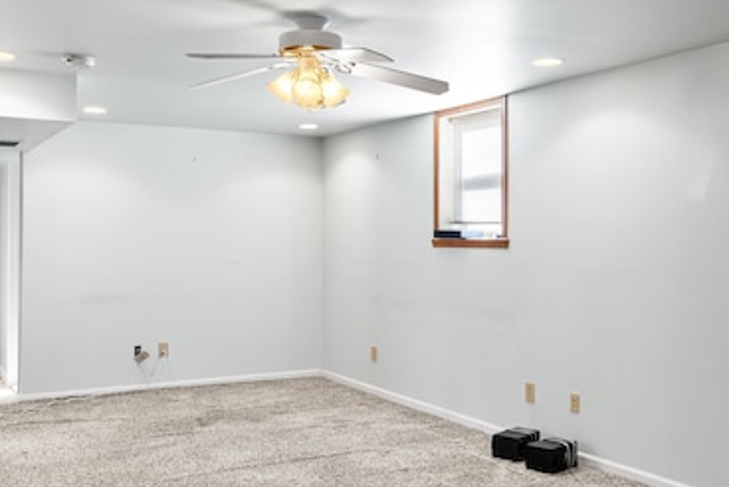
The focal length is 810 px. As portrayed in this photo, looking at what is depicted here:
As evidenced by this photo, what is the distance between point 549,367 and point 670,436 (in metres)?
0.96

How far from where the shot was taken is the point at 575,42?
3.98 m

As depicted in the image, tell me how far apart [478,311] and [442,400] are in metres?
0.81

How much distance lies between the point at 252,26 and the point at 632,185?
224cm

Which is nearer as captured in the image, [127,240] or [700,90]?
[700,90]

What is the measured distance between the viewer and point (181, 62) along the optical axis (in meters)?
4.50

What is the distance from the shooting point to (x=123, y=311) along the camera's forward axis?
6.98 meters

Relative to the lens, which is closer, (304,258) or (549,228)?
(549,228)

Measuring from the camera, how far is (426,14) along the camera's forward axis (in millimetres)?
3516

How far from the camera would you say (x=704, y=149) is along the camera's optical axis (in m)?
4.05

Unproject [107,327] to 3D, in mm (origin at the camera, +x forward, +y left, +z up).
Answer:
(6921, 2167, -712)

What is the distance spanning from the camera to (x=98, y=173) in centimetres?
688

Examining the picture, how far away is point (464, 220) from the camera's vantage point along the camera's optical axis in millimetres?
6016

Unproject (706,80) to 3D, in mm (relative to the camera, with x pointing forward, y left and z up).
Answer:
(4036, -1724, 825)

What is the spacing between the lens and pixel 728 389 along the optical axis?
393 centimetres

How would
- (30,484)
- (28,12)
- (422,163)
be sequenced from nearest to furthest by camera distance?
(28,12), (30,484), (422,163)

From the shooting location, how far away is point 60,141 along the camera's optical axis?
6762 mm

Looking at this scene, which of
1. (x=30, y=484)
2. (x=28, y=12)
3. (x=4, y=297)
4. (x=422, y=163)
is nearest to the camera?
(x=28, y=12)

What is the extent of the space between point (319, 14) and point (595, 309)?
238cm

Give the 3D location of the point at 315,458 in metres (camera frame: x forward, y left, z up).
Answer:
(4.87, 0.29, -1.29)

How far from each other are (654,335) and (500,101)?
6.31 feet

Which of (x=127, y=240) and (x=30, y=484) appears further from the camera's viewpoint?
(x=127, y=240)

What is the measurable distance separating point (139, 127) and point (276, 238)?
1.57 metres
